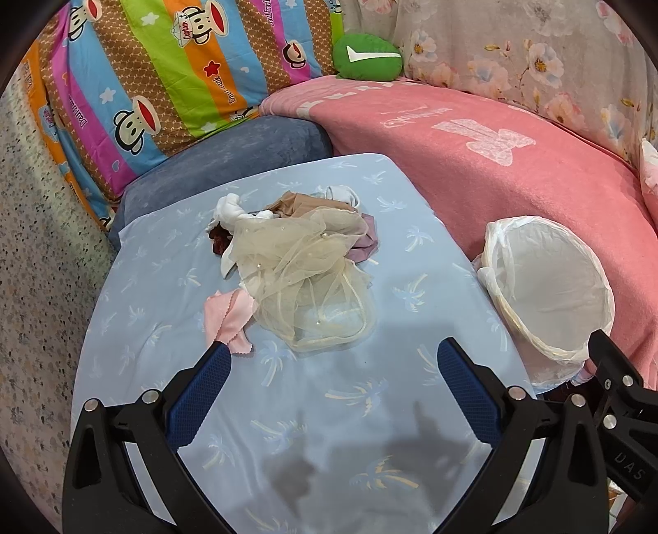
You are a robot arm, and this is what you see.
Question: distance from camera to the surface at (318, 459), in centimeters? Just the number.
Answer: 18

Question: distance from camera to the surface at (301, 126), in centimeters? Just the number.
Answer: 75

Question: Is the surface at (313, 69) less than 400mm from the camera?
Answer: Nope.

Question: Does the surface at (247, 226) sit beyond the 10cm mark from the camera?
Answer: Yep.

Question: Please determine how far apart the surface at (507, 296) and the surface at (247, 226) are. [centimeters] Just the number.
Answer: 50

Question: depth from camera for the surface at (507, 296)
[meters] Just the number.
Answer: 0.44

